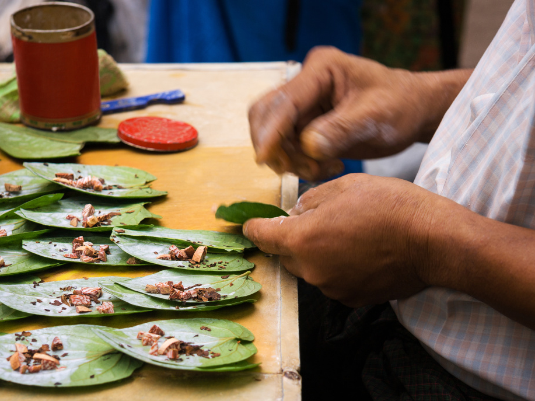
which is deeper the red tin can or the betel leaf at pixel column 72, row 357
Answer:
the red tin can
How far does the camera sit from the green cloth on table? No need to be exact. Say it as you would aloud.
Answer:
eighty-five centimetres
Compute the depth of the red plastic lid in camera coordinates. No need to be exact. Say it as you would aloud.
Answer:
eighty-one centimetres
So how far away from us is the surface at column 322, row 94 in this picture? No need to be exact. Say it as you would aloud.
Answer:
seventy-three centimetres
Work out how far the surface at column 474, row 279 is from the camera's viewpoint. No need to be exact. Say it as you would aloud.
Answer:
fifty-seven centimetres
Checking: how far is the surface at column 176, row 338 from my camera right now? No need to be exact. Say it as you would aloud.
Answer:
fifty-nine centimetres
i need the depth for the surface at column 468, row 324
No need to be exact. Say it as you would aloud.
Answer:
fifty-nine centimetres
